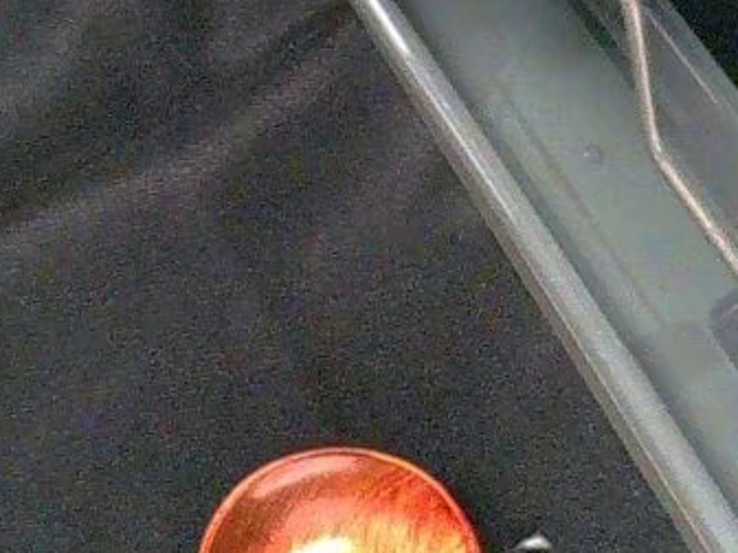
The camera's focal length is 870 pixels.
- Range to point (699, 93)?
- Point (699, 93) lies at roughly 22.6 centimetres from the camera.
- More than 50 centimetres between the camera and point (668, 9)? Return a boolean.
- False
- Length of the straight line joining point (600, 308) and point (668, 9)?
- Point (668, 9) lies at a distance from point (600, 308) of about 7.8 centimetres.
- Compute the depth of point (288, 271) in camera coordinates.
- The distance between the camera and point (288, 271) comes out to 22.1 centimetres.
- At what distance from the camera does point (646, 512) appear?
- From where the picture was taken, point (646, 512) is about 21.5 centimetres away.
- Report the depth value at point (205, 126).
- Point (205, 126) is at a depth of 22.8 centimetres.
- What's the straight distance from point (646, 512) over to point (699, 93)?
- Straight-line distance, point (646, 512) to point (699, 93): 10.3 centimetres.
